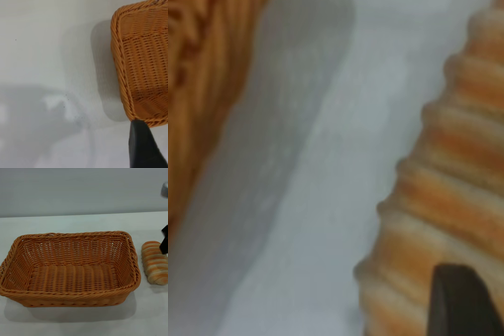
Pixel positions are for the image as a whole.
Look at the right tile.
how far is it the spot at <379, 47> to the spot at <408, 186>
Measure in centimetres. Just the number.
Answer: 6.6
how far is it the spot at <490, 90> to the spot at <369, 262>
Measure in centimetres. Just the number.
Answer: 6.4
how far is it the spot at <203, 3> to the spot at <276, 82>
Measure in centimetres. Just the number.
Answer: 8.4
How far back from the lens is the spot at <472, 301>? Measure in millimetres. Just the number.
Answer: 109
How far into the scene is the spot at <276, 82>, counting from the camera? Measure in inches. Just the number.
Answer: 9.3
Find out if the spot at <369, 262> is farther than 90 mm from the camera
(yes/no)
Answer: yes
